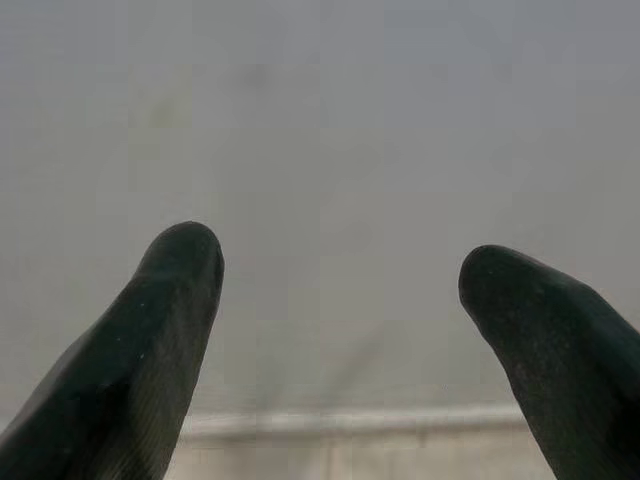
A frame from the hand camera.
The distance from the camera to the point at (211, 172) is 0.331 meters.
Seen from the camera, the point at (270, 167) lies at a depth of 0.331 meters.
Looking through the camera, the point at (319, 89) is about 0.289 meters away.
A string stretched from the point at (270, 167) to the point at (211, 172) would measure 0.048 meters.
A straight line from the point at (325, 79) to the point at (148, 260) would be 0.237 meters long.
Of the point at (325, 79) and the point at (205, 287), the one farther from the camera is the point at (325, 79).
